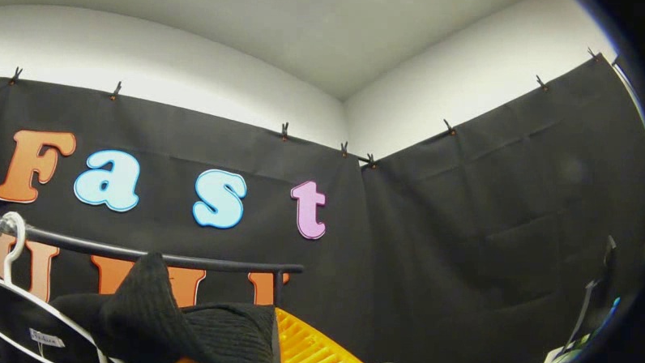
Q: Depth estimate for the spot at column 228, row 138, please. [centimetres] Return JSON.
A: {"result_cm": 109.4}
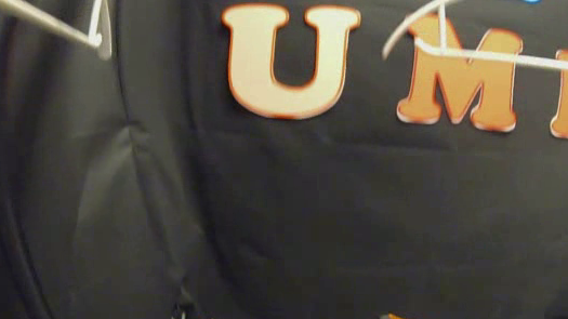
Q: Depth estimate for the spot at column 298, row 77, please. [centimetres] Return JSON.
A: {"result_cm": 82.4}
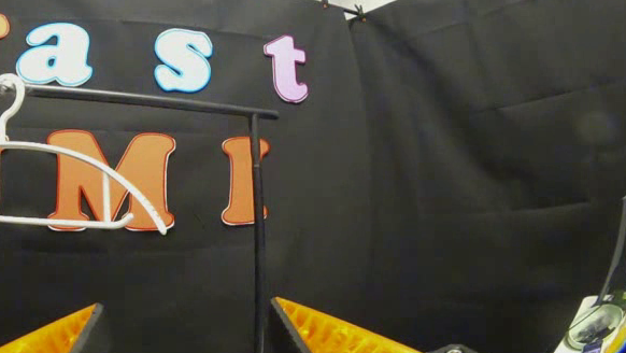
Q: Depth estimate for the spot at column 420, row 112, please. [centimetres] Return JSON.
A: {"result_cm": 138.5}
